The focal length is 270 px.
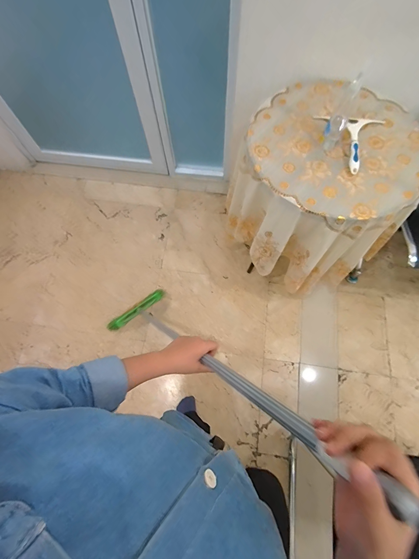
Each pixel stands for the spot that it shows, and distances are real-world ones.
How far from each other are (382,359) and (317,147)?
1.04 meters

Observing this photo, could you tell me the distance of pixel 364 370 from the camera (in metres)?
1.28

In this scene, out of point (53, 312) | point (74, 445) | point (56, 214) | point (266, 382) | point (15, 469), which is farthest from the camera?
point (56, 214)

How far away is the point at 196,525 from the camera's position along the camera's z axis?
0.21 metres

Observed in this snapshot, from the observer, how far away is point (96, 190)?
5.602ft

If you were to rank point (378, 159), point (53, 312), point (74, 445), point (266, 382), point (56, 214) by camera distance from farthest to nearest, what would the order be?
point (56, 214) > point (53, 312) > point (266, 382) > point (378, 159) > point (74, 445)

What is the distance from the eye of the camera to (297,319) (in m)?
1.36

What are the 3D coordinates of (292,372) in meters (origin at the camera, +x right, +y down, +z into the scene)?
(0.394, 0.442, 1.272)

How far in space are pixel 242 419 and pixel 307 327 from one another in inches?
25.53

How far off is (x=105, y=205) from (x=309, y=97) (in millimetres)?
1260

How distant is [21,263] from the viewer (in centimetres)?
154.5

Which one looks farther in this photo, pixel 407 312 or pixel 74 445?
pixel 407 312

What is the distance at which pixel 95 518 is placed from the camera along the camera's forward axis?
0.19 meters

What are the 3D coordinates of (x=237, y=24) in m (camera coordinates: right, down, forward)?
(0.093, -0.851, 0.891)

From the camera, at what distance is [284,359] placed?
129.3cm

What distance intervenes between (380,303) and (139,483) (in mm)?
1484

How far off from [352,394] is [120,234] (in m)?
1.48

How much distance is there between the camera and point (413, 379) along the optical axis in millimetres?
1262

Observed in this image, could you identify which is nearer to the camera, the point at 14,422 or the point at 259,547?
the point at 14,422

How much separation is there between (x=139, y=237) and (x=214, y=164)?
0.67 m

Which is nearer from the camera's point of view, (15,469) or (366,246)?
(15,469)

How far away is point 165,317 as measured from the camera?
1.38 m

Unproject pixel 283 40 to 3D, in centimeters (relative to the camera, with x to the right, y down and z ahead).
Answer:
(24.7, -79.9, 89.2)
